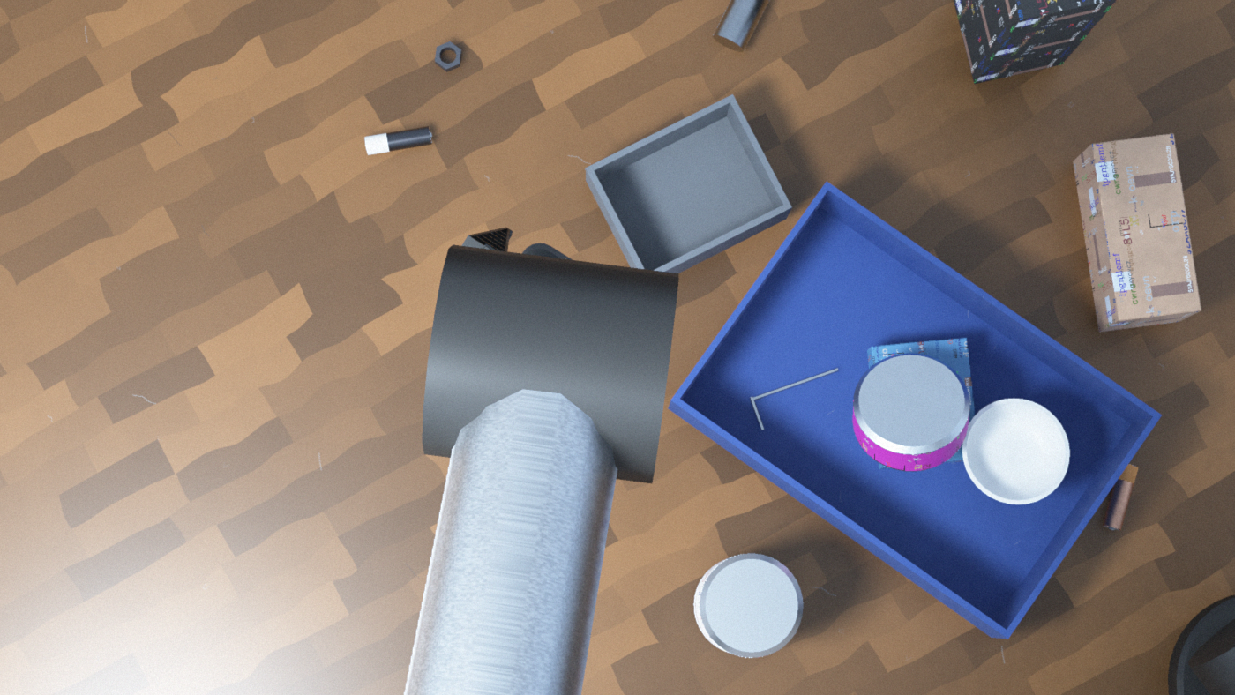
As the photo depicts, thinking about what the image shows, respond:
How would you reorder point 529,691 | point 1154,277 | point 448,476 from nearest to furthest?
1. point 529,691
2. point 448,476
3. point 1154,277

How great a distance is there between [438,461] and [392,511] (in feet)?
0.17

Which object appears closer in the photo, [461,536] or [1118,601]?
[461,536]

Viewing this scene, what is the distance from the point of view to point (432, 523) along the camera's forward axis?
1789 mm

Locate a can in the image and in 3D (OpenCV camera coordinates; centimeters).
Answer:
[910, 412], at (21.4, 4.7, 171.4)

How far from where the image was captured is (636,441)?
1156mm

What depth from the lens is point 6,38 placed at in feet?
5.99

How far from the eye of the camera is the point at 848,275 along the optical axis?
1808 millimetres

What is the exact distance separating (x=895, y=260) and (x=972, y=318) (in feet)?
0.24

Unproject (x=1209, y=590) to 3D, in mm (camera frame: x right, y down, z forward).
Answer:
(450, 185, 1787)

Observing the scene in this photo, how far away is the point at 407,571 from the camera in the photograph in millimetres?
1784

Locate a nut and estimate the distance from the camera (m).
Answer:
(444, 48), 1.821 m

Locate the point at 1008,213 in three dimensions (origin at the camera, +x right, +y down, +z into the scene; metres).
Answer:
(0.302, -0.103, 1.817)

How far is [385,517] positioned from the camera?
178.9 centimetres

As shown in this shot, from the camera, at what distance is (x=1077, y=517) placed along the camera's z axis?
1744 mm

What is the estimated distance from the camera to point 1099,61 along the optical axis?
1.83m

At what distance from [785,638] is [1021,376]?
0.966ft

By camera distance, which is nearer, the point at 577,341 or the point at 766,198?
the point at 577,341

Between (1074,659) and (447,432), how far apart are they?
776mm
